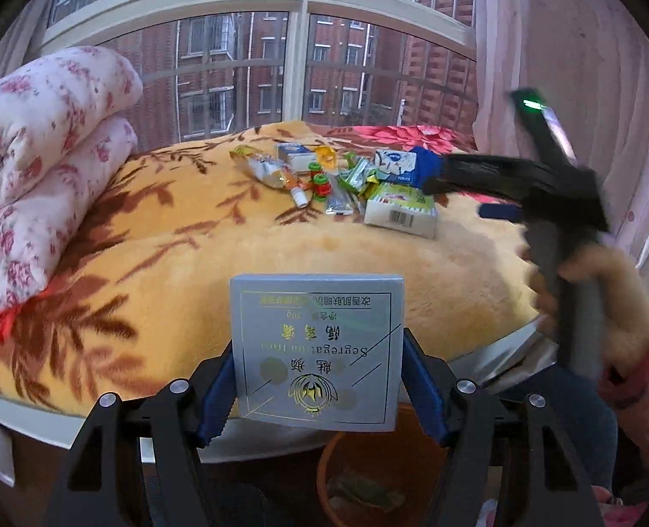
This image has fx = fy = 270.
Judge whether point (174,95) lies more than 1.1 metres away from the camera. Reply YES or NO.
NO.

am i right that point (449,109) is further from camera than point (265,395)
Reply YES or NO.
YES.

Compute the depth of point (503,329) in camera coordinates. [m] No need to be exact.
0.23 metres.

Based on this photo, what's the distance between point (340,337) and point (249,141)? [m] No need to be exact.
0.61 metres.

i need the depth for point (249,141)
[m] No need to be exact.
0.57 metres.

